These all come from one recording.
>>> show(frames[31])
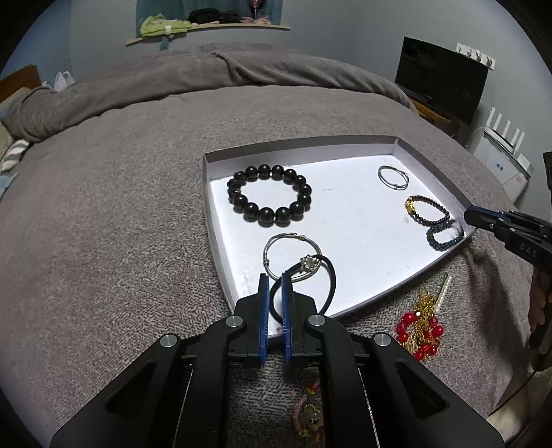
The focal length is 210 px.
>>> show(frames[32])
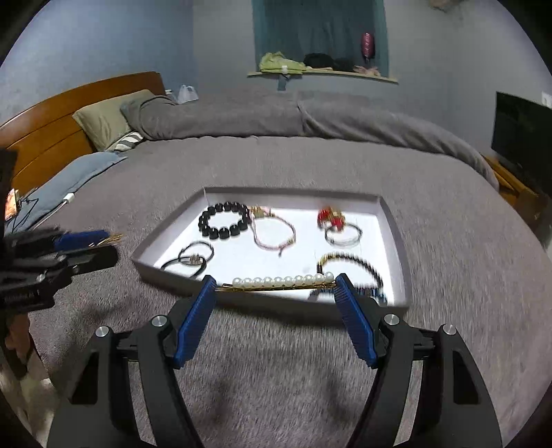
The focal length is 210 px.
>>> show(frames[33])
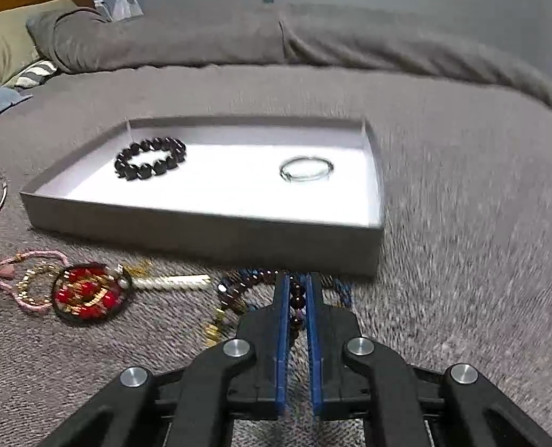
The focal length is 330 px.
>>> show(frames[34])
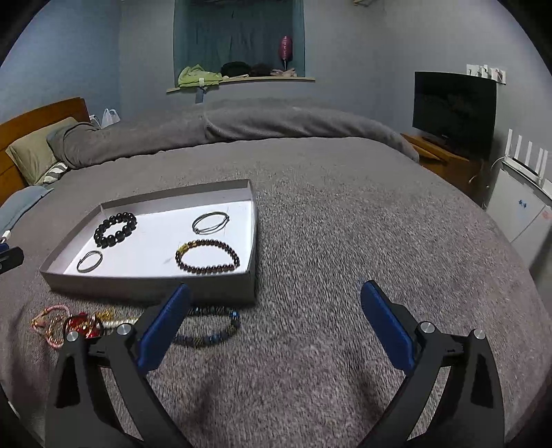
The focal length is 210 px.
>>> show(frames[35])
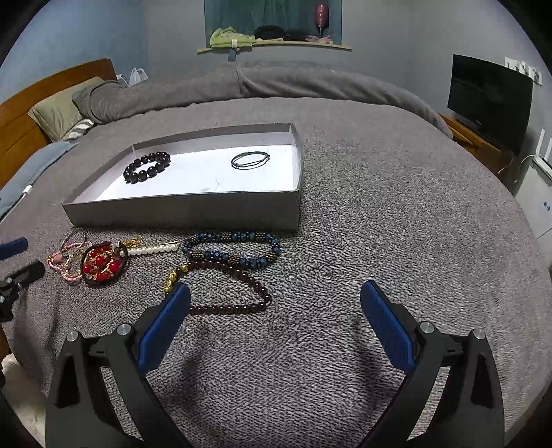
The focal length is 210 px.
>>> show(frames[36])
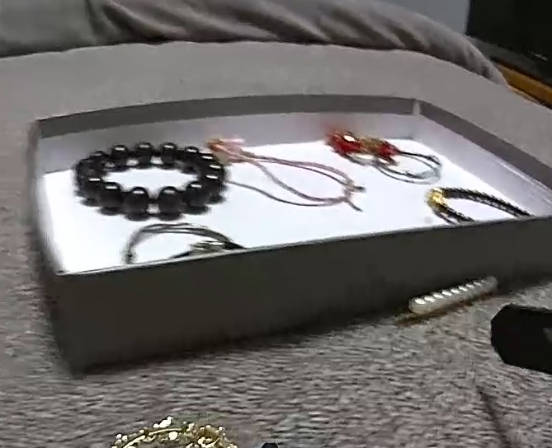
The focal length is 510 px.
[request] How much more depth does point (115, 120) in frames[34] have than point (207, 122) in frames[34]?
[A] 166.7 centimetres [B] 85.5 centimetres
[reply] B
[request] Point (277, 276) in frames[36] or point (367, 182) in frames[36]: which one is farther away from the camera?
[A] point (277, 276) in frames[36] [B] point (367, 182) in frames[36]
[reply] B
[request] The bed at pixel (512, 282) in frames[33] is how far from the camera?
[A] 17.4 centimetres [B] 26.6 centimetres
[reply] A
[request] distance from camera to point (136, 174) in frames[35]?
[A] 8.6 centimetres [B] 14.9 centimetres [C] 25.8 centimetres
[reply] C
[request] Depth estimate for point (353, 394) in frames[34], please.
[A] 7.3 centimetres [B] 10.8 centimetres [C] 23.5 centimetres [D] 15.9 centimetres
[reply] B
